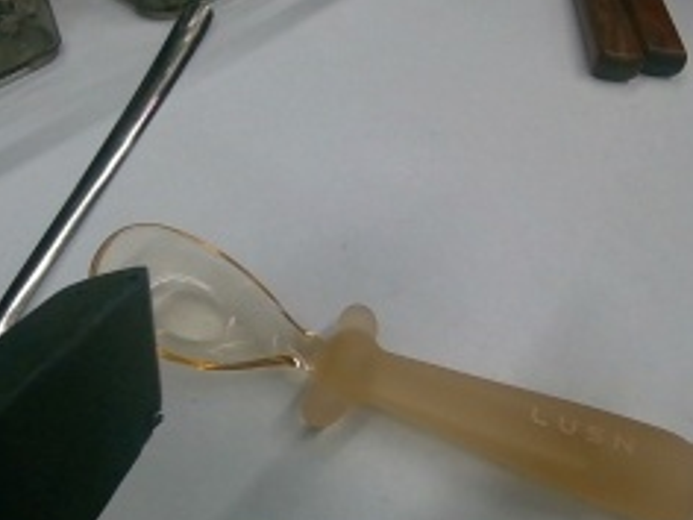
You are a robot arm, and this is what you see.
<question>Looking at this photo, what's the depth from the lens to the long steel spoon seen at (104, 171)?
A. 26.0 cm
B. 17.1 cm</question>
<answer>B.</answer>
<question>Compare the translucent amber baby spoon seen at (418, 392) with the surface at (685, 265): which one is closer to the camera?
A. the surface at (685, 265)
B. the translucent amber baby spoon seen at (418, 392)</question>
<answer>B.</answer>
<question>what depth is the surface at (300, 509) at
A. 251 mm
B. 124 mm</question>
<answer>B.</answer>
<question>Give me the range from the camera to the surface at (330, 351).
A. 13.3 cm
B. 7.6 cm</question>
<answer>A.</answer>
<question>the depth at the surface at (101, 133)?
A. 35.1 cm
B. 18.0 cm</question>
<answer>B.</answer>
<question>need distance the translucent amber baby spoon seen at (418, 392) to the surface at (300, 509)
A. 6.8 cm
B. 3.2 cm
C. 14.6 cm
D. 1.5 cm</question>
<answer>B.</answer>
